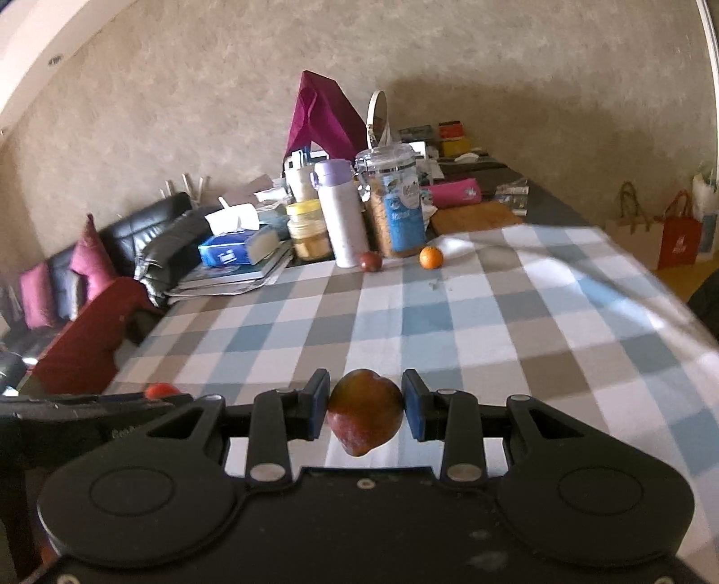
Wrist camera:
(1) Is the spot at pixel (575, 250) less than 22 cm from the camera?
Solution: no
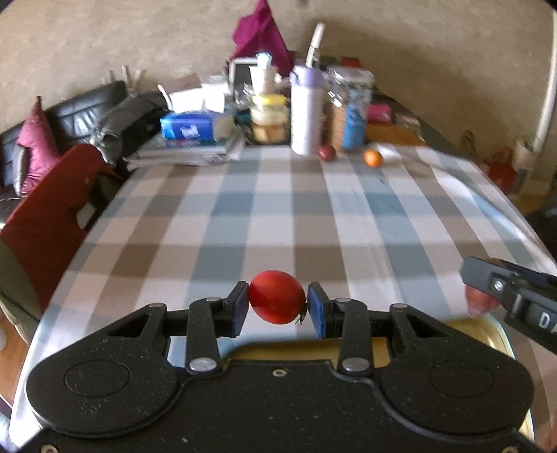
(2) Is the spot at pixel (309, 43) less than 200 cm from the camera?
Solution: yes
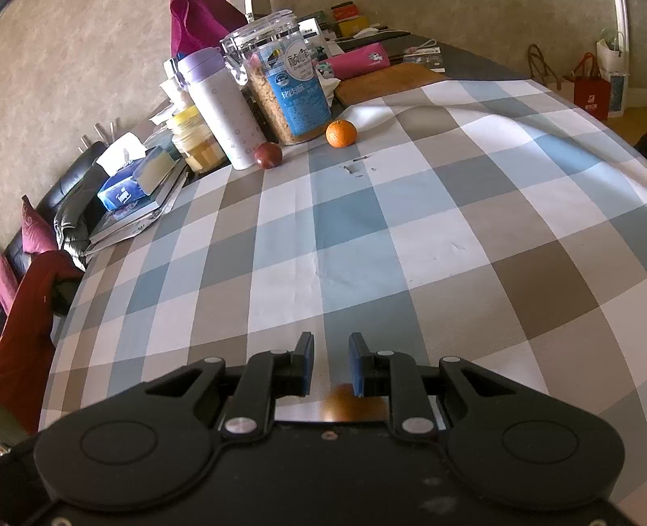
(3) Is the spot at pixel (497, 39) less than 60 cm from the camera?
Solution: no
